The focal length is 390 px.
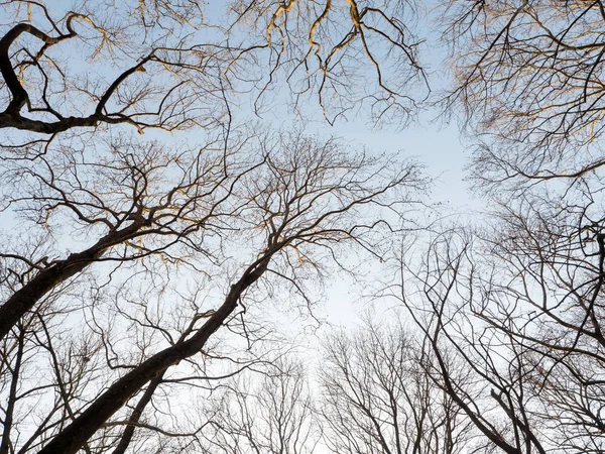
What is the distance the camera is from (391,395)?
32.0 feet

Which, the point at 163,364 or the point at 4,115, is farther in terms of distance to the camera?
the point at 163,364

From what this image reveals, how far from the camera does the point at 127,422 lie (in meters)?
4.79

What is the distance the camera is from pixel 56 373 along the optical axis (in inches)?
189

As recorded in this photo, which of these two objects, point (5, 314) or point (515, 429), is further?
point (5, 314)

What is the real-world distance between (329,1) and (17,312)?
16.5 feet

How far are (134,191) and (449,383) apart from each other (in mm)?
5971

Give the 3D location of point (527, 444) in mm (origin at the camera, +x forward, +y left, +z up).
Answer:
(3828, -2232, -2152)

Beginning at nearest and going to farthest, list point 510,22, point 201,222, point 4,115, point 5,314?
point 201,222, point 510,22, point 4,115, point 5,314

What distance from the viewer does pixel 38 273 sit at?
491 cm

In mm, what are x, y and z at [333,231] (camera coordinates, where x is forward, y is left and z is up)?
(7133, -567, -84)

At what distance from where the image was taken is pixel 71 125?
15.1 feet

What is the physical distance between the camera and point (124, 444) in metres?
5.53

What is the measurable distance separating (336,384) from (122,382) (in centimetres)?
860

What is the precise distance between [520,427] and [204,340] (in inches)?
146

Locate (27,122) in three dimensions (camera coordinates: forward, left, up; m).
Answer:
(4.11, 2.92, 1.11)

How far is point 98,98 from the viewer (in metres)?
6.57

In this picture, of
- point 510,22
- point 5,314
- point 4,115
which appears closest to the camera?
point 510,22

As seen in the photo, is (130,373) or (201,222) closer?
(201,222)

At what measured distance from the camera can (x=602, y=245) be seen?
1.85m

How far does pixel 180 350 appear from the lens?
4883mm

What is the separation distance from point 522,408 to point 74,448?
4.42 m

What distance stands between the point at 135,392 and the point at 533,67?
6489mm
